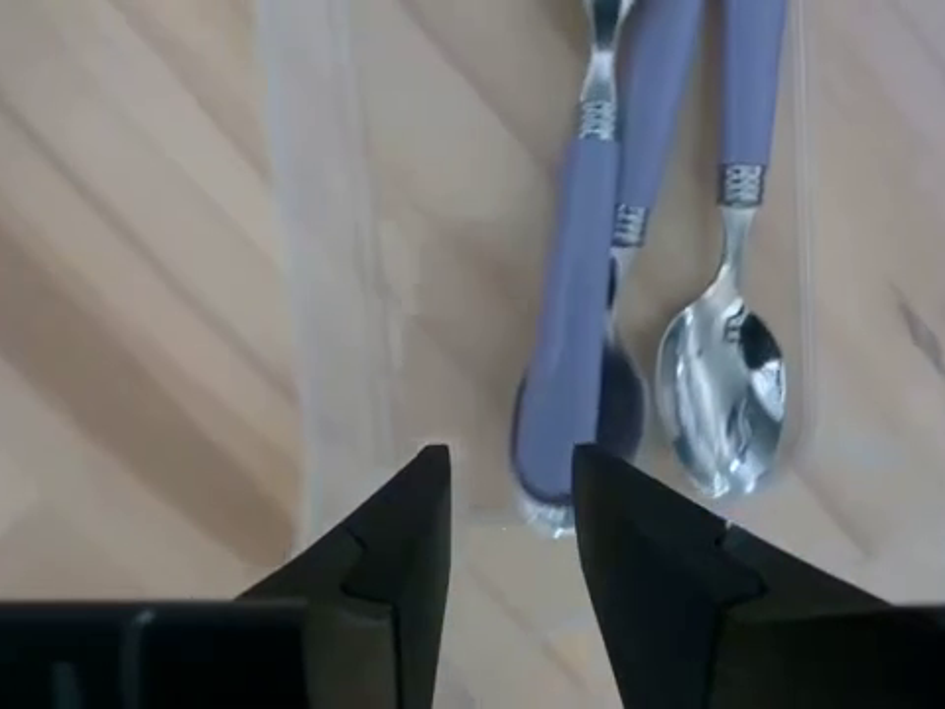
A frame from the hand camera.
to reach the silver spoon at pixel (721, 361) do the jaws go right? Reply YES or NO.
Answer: YES
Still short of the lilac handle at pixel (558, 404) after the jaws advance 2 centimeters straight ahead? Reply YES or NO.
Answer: YES
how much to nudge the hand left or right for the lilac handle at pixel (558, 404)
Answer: right by 1.5 centimeters
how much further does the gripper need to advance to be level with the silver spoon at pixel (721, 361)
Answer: 7.0 centimeters
